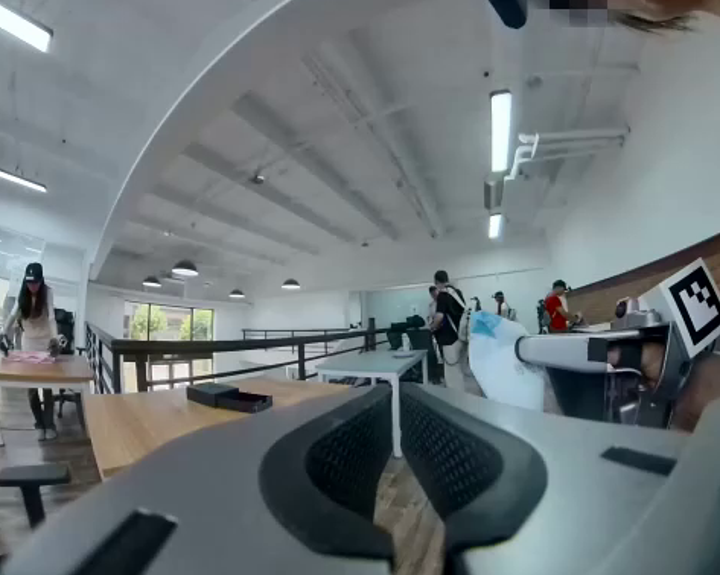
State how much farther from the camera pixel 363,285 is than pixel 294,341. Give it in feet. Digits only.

17.0

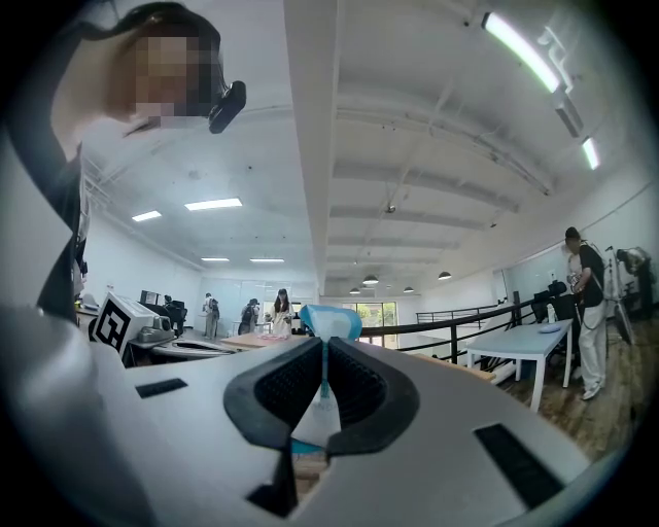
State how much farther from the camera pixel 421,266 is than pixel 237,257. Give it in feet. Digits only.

3.7

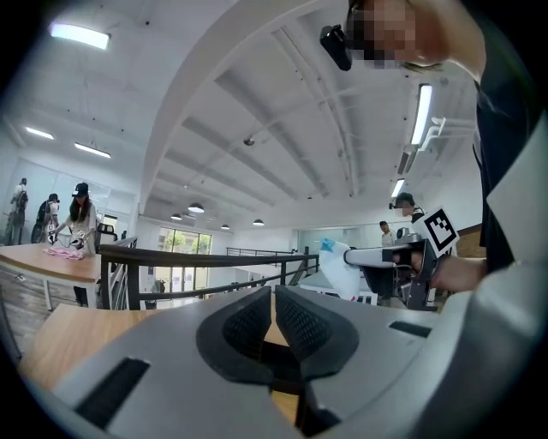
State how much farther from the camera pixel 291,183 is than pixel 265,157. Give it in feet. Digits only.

5.4

